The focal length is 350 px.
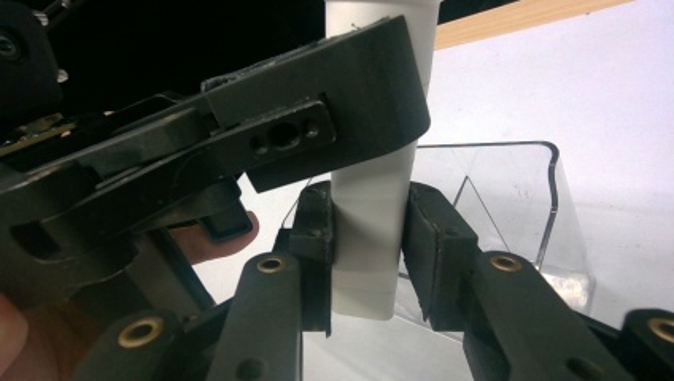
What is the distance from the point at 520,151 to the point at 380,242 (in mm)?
79

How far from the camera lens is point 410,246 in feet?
0.29

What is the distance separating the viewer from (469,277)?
6.9 cm

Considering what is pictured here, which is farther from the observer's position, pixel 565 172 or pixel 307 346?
pixel 307 346

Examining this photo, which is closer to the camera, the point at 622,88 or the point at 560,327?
the point at 560,327

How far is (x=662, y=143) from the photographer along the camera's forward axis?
0.647ft

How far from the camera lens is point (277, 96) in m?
0.06

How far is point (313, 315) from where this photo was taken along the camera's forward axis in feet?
0.25

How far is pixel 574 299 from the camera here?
17.8 cm

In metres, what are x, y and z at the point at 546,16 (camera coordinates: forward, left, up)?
(0.367, -0.224, 0.186)

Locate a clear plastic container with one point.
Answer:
[509,197]

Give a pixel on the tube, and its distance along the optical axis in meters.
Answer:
(364, 238), 0.090 meters

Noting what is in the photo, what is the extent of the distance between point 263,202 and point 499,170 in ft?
1.11

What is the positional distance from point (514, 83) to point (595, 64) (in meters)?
0.06

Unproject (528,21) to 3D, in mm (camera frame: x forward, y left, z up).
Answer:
(380, -213, 187)

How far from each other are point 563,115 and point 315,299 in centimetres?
25.6

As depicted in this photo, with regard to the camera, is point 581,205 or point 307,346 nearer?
point 581,205

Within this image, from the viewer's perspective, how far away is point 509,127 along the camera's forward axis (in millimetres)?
274

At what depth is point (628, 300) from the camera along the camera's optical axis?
6.44 inches
